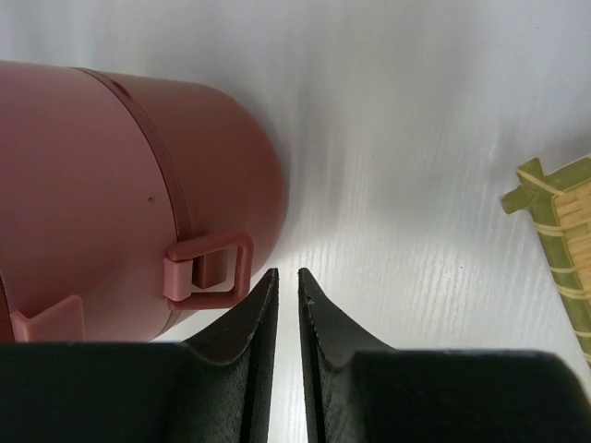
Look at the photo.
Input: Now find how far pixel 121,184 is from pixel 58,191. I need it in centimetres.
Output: 2.1 cm
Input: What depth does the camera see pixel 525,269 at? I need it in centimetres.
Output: 17.3 cm
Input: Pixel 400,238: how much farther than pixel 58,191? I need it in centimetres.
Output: 8.8 cm
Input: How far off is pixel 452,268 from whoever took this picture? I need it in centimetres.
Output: 19.1 cm
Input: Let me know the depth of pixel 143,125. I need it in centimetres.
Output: 14.5 cm
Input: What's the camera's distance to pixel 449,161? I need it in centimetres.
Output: 18.0 cm
